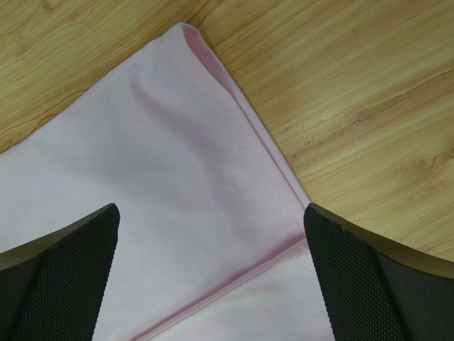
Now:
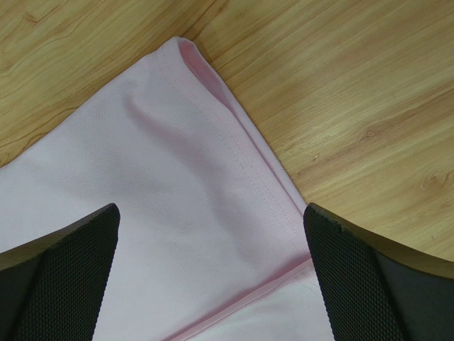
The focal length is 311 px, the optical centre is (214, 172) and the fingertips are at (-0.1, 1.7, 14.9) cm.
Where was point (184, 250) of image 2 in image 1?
[184, 229]
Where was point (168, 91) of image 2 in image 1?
[172, 74]
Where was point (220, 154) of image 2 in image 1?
[219, 136]
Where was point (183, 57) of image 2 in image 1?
[187, 42]
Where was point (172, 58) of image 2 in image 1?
[178, 43]
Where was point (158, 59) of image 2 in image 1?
[164, 43]
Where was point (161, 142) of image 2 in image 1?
[164, 123]
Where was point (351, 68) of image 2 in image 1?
[343, 55]
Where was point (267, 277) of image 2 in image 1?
[262, 257]
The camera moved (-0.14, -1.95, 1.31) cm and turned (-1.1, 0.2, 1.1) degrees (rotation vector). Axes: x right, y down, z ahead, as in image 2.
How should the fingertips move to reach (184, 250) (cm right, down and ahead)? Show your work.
In image 1: (184, 229)
Lens distortion: small
Without the rotation = (184, 229) rotated by (1.1, -0.2, -1.1) degrees = (184, 223)
Disparity in y = 223 - 250 = -27 px
Pixels from centre = 223 - 172 = 51 px
Depth = (focal length * move down - pixels from centre * move ahead) / disparity = (311 * (-1.95) - 51 * 1.31) / (-27) = (-606.45 - 66.81) / (-27) = -673.26 / (-27) = 24.9 cm
Right of the camera = (x - centre x) * depth / focal length = (184 - 214) * 24.9 / 311 = -2.4 cm
Down from the camera = (y - centre y) * depth / focal length = (250 - 172) * 24.9 / 311 = 6.2 cm
From the fingertips = (right, down, depth) - fingertips = (-2.4, 6.2, 24.9) - (-0.1, 1.7, 14.9) = (-2.3, 4.5, 10.0) cm
Between the fingers? no
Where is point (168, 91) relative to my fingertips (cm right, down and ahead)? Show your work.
In image 1: (172, 74)
Lens distortion: small
Without the rotation = (172, 74) rotated by (1.1, -0.2, -1.1) degrees = (169, 68)
Disparity in y = 68 - 91 = -23 px
Pixels from centre = 68 - 172 = -104 px
Depth = (focal length * move down - pixels from centre * move ahead) / disparity = (311 * (-1.95) - (-104) * 1.31) / (-23) = (-606.45 - (-136.24)) / (-23) = -470.21 / (-23) = 20.4 cm
Right of the camera = (x - centre x) * depth / focal length = (168 - 214) * 20.4 / 311 = -3.0 cm
Down from the camera = (y - centre y) * depth / focal length = (91 - 172) * 20.4 / 311 = -5.3 cm
From the fingertips = (right, down, depth) - fingertips = (-3.0, -5.3, 20.4) - (-0.1, 1.7, 14.9) = (-2.9, -7.0, 5.5) cm
Between the fingers? no
